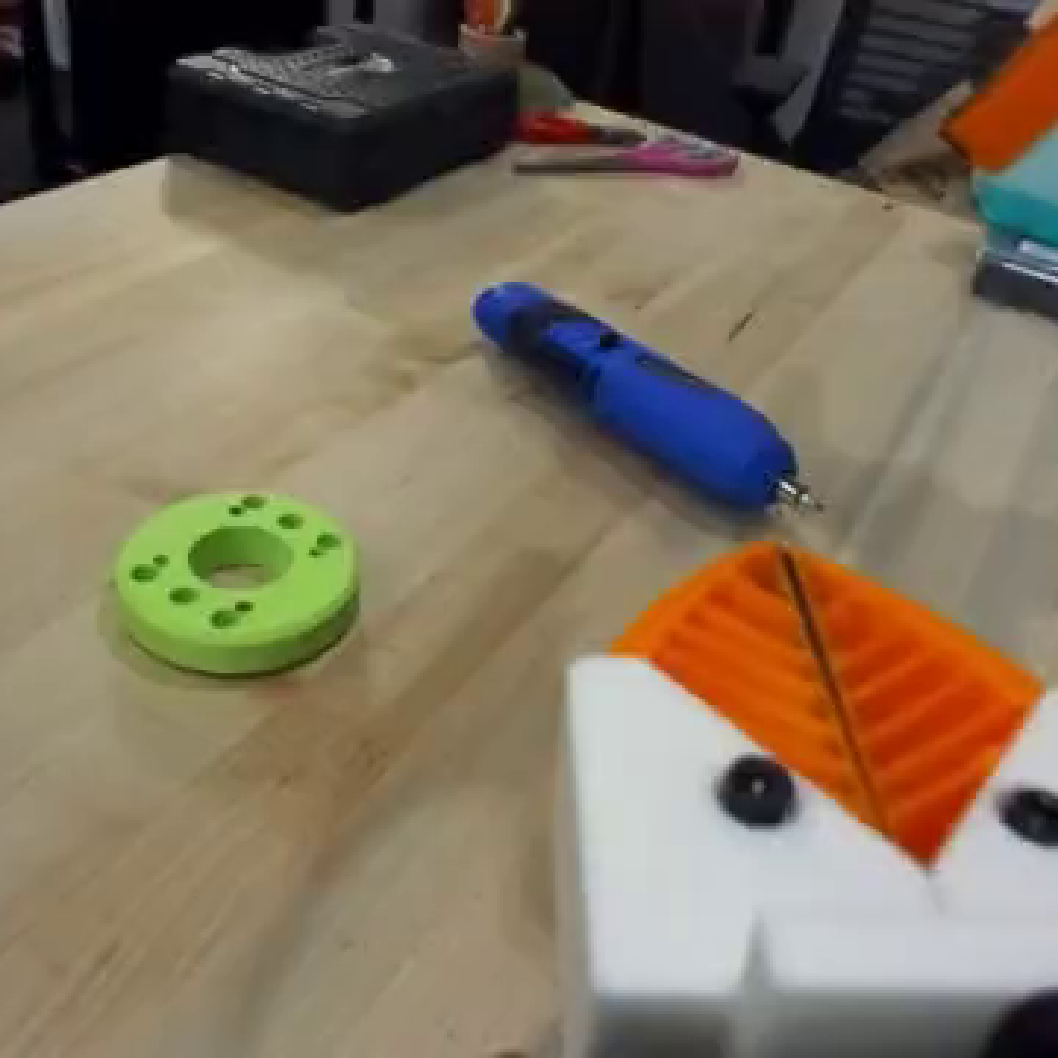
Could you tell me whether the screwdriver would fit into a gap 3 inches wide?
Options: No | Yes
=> Yes
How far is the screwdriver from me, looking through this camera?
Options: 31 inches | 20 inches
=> 20 inches
